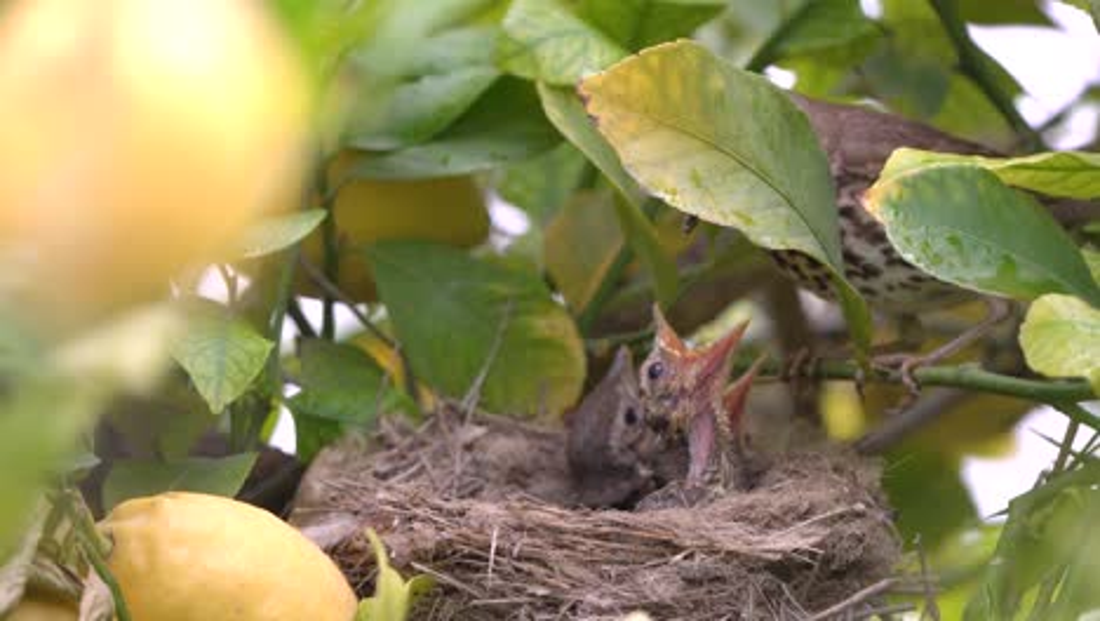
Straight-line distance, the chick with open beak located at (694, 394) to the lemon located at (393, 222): 11 cm.
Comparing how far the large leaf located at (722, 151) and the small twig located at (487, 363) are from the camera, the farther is the small twig.
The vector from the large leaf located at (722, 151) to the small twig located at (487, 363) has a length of 15 cm.
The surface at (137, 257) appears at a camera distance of 31 cm.
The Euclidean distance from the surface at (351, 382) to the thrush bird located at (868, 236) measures 16 cm.
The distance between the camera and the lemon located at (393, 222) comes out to 68 cm.
